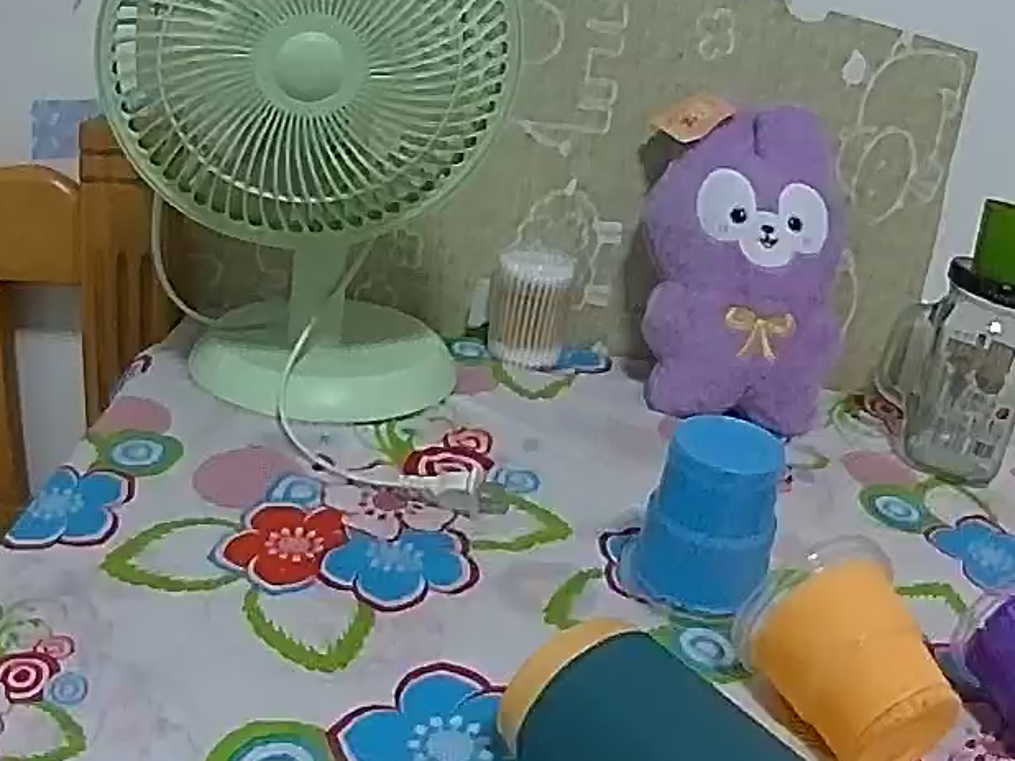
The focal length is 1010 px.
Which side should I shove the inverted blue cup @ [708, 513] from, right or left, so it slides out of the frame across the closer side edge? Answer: left
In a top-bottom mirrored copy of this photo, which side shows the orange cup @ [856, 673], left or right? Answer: right
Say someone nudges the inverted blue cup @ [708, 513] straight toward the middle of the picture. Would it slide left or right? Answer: left
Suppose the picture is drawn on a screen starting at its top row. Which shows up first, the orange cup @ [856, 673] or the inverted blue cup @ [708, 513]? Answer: the inverted blue cup
